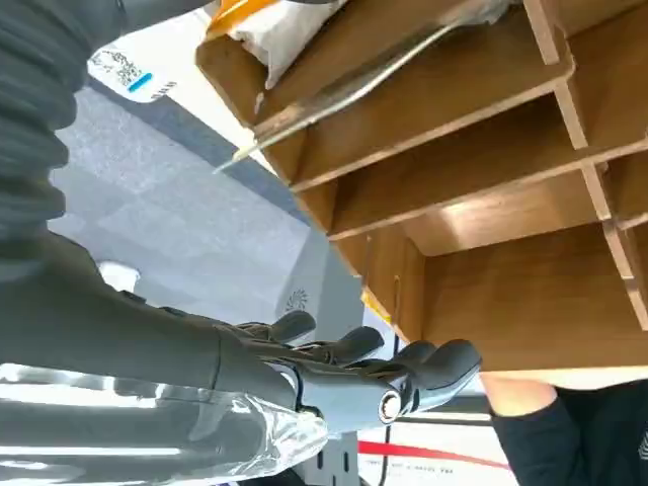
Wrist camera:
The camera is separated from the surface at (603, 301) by 0.162 m.
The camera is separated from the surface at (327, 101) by 0.128 m.
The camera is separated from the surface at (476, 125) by 0.153 m.
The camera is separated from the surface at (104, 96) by 1.348 m.
